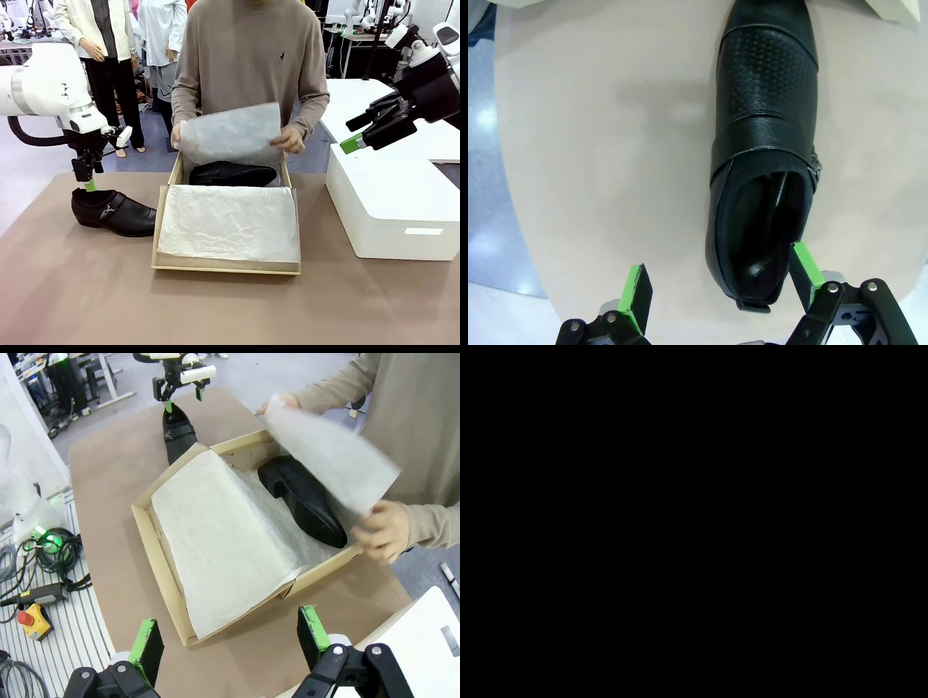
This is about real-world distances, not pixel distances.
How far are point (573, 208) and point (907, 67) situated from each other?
40.0 centimetres

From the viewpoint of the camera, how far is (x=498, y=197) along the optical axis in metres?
1.128

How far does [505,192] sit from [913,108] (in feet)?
5.250

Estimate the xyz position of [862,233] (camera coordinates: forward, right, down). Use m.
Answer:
(0.277, 0.196, 0.058)

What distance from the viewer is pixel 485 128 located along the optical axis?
3.254ft

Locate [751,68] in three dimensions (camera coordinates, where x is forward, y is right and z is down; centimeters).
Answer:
(16.3, 3.3, -8.0)

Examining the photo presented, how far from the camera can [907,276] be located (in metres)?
0.317

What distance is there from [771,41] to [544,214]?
0.904 feet

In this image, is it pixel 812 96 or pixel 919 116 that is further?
pixel 919 116

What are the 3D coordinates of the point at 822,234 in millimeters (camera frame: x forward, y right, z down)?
(272, 136, 54)

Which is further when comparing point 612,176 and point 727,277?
point 612,176

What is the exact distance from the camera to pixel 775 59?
16.5 cm

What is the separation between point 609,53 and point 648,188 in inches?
5.13

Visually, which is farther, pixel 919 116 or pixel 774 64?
pixel 919 116

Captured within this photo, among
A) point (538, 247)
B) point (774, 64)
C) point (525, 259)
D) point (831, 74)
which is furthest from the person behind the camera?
point (525, 259)

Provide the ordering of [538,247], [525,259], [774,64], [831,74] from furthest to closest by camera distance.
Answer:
[525,259] → [538,247] → [831,74] → [774,64]

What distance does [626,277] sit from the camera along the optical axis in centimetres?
28.0

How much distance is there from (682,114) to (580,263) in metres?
0.204

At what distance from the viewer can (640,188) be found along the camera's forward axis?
0.797 feet

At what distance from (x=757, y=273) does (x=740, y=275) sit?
0.043ft

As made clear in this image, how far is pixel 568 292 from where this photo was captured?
28.8cm

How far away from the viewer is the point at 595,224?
10.01 inches

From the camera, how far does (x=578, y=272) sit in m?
0.277
